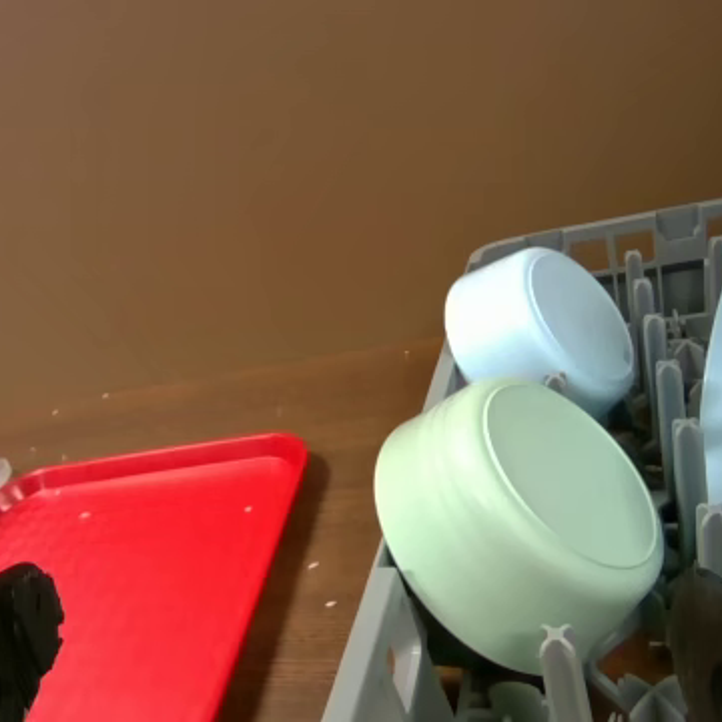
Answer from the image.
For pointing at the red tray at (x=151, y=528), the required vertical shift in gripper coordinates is down.
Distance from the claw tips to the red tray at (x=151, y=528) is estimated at 41.1 cm.
